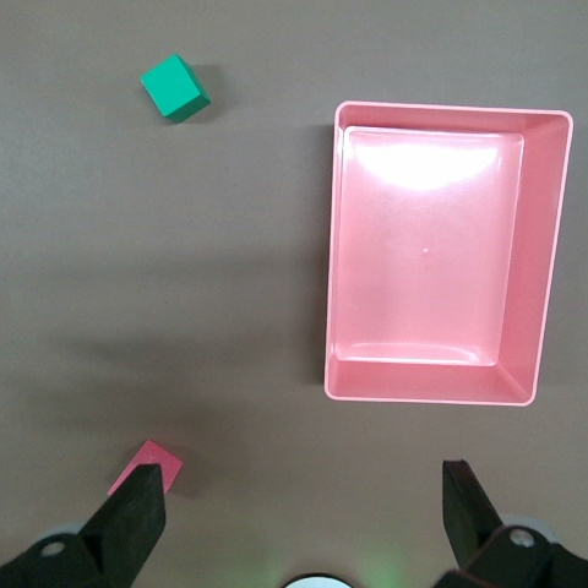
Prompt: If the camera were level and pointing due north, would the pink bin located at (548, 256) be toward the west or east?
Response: east

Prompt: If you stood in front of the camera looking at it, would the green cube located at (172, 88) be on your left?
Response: no

